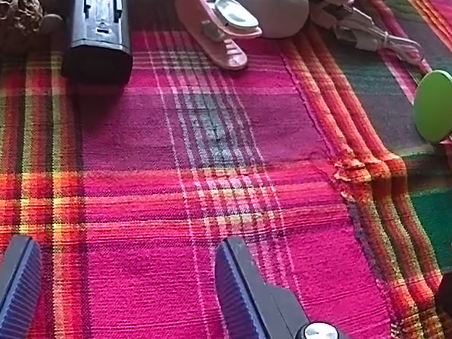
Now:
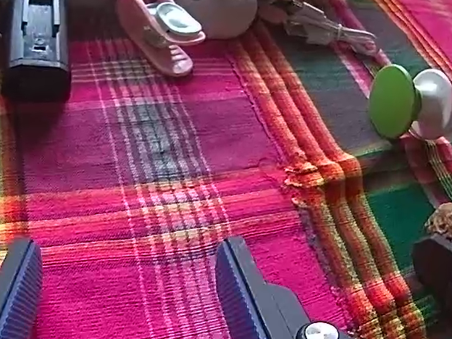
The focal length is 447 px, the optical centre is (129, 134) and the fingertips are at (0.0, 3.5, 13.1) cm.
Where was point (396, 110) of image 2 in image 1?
[440, 115]
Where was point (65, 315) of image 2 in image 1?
[118, 291]
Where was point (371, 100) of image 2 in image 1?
[415, 105]
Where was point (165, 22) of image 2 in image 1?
[224, 15]
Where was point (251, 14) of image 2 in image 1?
[304, 15]
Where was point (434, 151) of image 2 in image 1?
out of view
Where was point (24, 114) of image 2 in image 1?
[84, 95]
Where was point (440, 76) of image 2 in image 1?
out of view
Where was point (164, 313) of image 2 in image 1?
[216, 294]
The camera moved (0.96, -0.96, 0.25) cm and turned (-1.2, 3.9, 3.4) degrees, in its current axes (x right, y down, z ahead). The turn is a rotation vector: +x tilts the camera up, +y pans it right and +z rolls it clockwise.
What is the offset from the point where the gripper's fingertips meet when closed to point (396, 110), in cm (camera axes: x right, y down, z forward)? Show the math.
In image 1: (440, 115)
Lens distortion: too large to triangulate
Estimated depth ≈ 17.2 cm
Right of the camera ≈ 11.8 cm
Down from the camera ≈ -1.0 cm
Offset = (right, down, depth) - fingertips = (11.8, -1.0, 17.2) - (0.0, 3.5, 13.1) = (11.8, -4.5, 4.1) cm
Would closing now pinch that exact spot? no
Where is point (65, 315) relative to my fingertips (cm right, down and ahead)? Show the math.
In image 1: (118, 291)
Lens distortion: too large to triangulate
Estimated depth ≈ 12.0 cm
Right of the camera ≈ -1.8 cm
Down from the camera ≈ 5.2 cm
Offset = (right, down, depth) - fingertips = (-1.8, 5.2, 12.0) - (0.0, 3.5, 13.1) = (-1.8, 1.7, -1.1) cm
Would closing now pinch that exact spot? maybe
